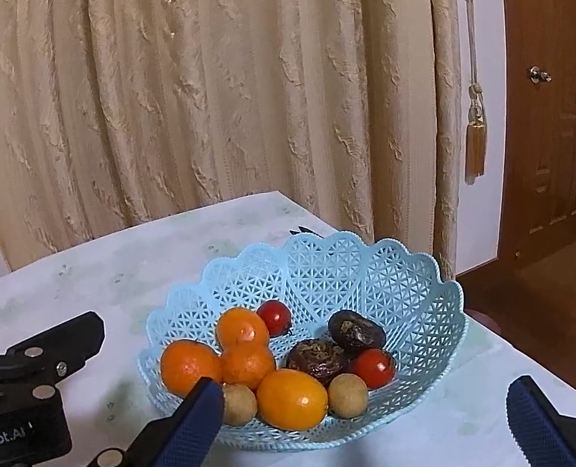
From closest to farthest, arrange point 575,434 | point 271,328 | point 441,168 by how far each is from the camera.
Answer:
point 575,434 → point 271,328 → point 441,168

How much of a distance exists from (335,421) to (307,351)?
1.98 inches

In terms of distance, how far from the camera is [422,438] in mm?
182

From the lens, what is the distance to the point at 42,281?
50.3cm

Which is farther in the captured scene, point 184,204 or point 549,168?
point 549,168

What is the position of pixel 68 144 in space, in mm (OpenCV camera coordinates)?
(-488, -206, 700)

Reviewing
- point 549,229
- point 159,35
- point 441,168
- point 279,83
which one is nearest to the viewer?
point 159,35

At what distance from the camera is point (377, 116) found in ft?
2.979

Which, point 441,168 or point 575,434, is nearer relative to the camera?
point 575,434

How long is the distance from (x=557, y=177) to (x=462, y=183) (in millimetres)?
730

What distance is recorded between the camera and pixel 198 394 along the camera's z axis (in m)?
0.097

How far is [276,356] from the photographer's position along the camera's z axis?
0.270 m

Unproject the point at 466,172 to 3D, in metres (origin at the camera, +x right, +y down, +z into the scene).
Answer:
(0.611, -0.228, 1.181)

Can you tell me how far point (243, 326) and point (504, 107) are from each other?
53.74 inches

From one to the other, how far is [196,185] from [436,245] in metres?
0.697

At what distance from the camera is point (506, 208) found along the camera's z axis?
1366mm

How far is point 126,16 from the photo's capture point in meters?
0.675

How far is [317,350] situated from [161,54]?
0.733m

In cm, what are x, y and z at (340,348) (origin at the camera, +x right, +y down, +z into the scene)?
(3.4, 7.8, 24.0)

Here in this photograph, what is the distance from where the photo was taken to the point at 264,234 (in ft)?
1.649

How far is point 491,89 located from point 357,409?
132.3 centimetres

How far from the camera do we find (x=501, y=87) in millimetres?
1150

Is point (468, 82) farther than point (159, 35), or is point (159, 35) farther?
point (468, 82)
